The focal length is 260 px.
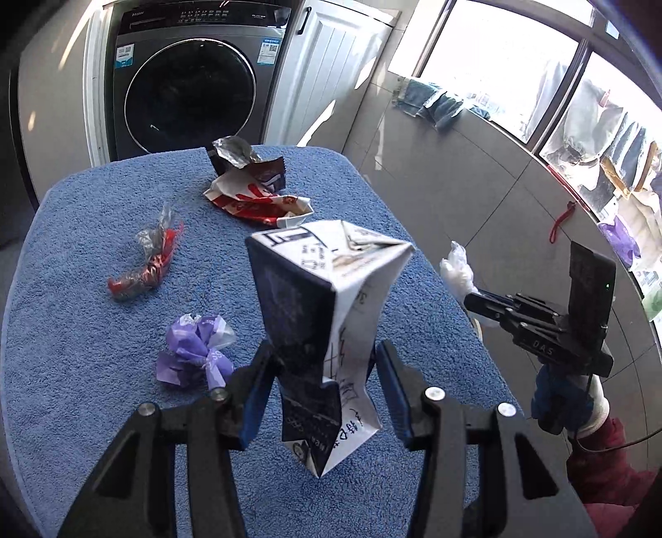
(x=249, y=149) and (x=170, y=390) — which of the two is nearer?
(x=170, y=390)

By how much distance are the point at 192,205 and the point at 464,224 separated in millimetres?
738

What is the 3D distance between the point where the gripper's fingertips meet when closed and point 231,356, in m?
0.108

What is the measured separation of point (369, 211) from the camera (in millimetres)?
380

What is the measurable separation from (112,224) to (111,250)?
1.81 inches

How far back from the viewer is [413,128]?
767 mm

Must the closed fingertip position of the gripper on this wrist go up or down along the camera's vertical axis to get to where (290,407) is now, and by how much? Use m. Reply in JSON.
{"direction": "down", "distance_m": 0.027}

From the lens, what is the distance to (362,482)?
157 millimetres

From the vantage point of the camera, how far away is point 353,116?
1.007m

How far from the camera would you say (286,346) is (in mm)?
93

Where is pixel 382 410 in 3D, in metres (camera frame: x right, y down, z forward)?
(0.049, 0.117, 0.202)

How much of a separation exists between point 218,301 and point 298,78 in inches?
37.95

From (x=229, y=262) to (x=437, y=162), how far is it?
766 millimetres

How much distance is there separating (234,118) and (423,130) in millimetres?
683

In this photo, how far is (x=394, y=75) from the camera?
754 mm

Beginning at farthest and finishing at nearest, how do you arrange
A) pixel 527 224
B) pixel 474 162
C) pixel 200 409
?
pixel 474 162 > pixel 527 224 > pixel 200 409

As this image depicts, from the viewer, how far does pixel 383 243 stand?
3.45 inches

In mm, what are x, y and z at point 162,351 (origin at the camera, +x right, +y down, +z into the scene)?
(-137, 61, 174)

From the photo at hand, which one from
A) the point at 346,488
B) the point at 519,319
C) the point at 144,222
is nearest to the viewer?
the point at 346,488

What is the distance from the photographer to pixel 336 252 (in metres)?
0.080

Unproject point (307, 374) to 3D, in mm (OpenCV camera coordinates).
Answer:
(-8, 36, 92)

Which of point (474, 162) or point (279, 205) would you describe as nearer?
point (279, 205)

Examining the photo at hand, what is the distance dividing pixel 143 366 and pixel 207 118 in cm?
89.3

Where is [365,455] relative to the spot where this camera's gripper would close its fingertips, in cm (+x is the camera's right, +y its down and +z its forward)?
(3.2, 11.2, 4.2)

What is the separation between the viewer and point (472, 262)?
0.704 m

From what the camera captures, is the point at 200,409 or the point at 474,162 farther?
the point at 474,162

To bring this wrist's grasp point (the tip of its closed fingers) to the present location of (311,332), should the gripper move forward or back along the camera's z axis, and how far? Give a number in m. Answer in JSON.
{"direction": "back", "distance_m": 0.051}
